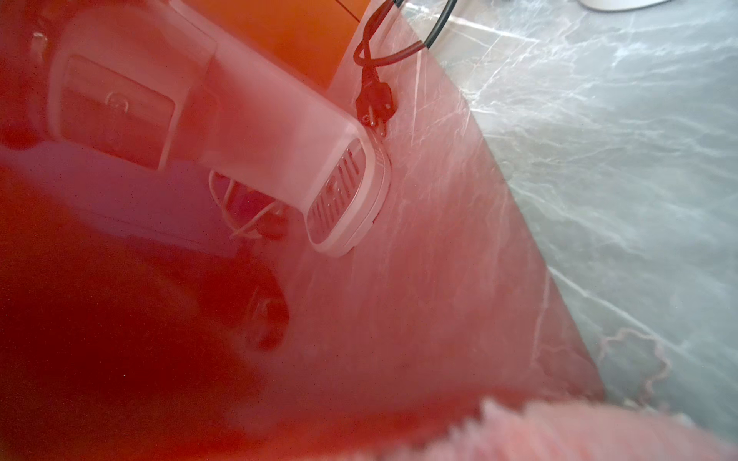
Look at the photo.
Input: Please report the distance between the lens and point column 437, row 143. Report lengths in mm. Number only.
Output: 188
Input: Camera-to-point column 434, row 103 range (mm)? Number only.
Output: 207
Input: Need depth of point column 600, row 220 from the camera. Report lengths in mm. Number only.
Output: 108
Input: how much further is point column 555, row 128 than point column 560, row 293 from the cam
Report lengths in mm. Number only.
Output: 27
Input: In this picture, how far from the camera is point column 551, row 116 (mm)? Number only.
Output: 140
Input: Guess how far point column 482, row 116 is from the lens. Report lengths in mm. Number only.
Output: 170
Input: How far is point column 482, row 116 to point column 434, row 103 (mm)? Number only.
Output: 49
